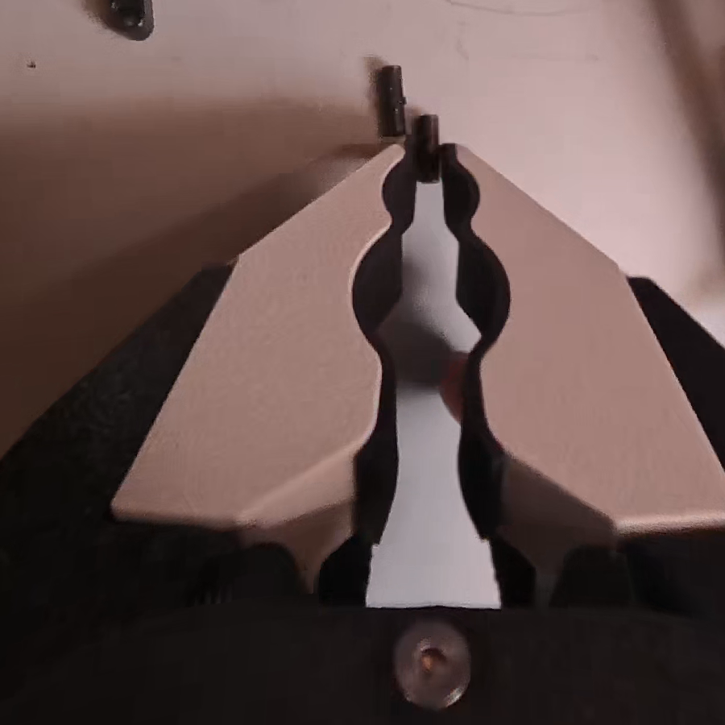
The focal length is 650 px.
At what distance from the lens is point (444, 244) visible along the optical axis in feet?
0.50

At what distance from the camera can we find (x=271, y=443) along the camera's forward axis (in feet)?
0.25

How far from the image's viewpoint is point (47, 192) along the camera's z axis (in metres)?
0.15

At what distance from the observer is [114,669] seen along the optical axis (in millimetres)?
59

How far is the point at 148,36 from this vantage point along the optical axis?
14.1cm

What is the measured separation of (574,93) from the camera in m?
0.14

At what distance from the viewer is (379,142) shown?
147 mm
